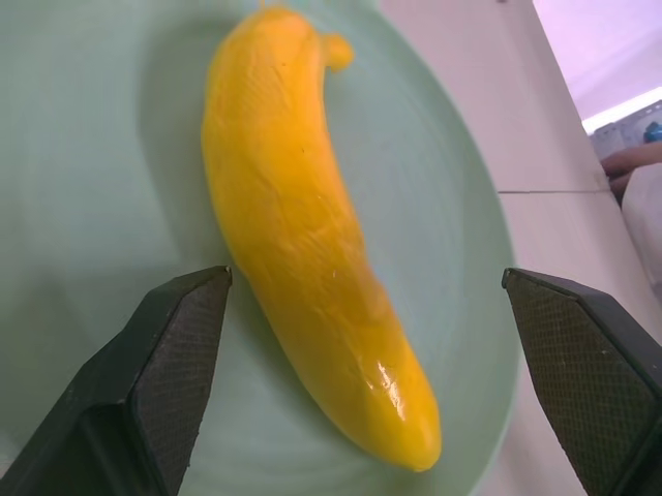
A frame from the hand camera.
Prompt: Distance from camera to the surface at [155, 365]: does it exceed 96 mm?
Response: No

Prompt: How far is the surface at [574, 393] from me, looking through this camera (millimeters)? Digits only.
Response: 75

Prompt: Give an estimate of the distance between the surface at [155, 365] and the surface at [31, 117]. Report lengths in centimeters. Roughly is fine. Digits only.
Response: 9

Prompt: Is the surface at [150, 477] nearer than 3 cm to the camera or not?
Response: No

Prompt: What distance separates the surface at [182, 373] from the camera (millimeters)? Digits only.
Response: 70

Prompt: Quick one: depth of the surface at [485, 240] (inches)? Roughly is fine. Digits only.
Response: 8

